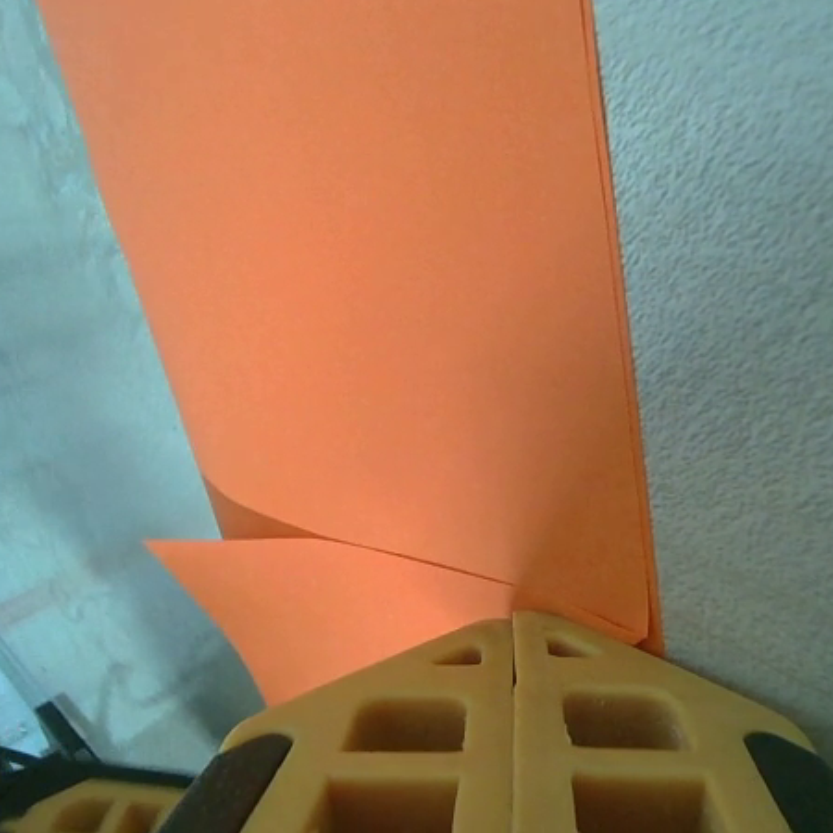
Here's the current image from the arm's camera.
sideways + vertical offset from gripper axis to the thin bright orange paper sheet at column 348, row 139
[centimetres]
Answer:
left 2.0 cm / up 6.0 cm
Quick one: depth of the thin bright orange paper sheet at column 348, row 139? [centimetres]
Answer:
8.4 cm
